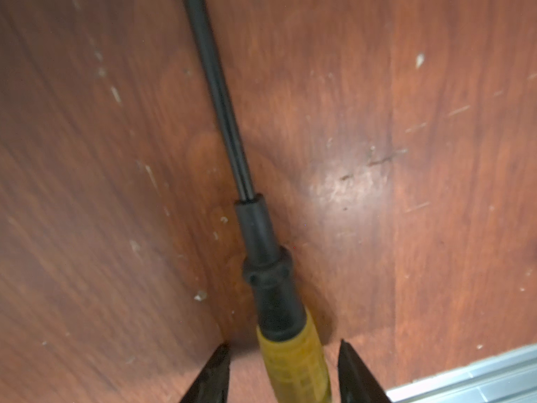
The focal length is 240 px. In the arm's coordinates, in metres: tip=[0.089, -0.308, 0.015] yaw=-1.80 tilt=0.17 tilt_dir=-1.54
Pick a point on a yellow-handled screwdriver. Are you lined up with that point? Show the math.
Yellow-handled screwdriver: pixel (267, 292)
Spot straight below the gripper: (287, 347)
Error right in the picture ≈ -0.007 m
Error up in the picture ≈ 0.035 m
Picture right, in the arm's axes = (cos(yaw), sin(yaw)) = (cos(-1.80), sin(-1.80)) = (-0.227, -0.974)
Picture up, in the arm's axes = (-sin(yaw), cos(yaw)) = (0.974, -0.227)
Move = error right × picture right + error up × picture up = -0.007 × (-0.227, -0.974) + 0.035 × (0.974, -0.227) = (0.036, -0.001) m
New position = tip + move = (0.089, -0.308) + (0.036, -0.001) = (0.125, -0.309) m
Length of the move = √(0.036² + (-0.001)²) = 0.036 m
Lined up (within 0.02 m)? 0.036 ≥ 0.02, so no
